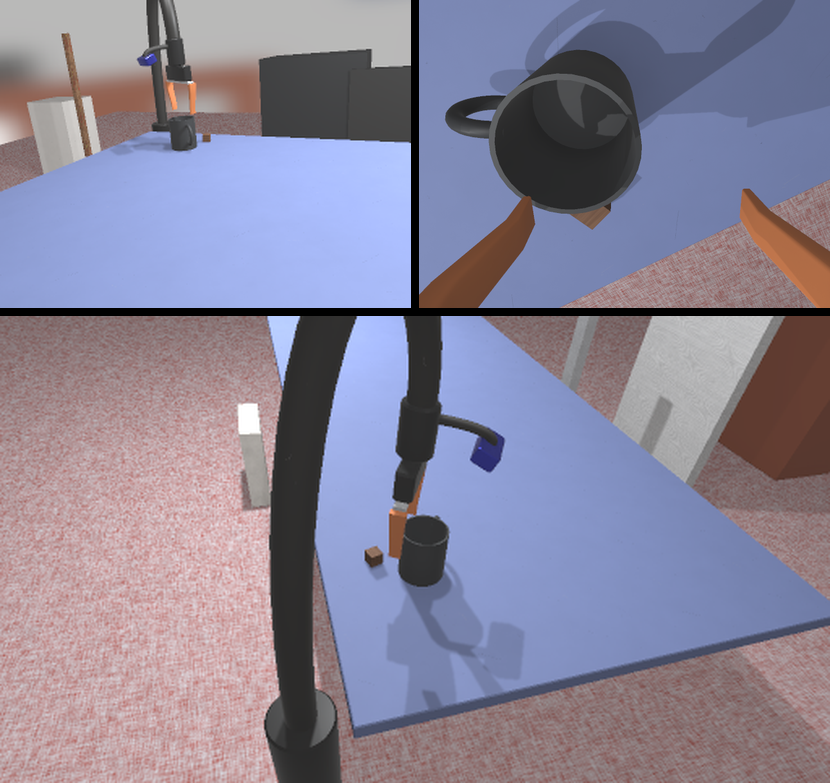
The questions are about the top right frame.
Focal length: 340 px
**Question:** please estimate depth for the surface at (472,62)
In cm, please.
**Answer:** 24.9

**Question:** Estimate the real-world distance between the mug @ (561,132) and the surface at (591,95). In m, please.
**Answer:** 0.038

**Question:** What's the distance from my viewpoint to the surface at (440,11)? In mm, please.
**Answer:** 235

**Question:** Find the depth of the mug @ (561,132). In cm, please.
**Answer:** 26.8

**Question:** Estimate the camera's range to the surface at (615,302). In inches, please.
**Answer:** 56.4

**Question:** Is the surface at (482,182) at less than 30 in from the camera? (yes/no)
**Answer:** yes

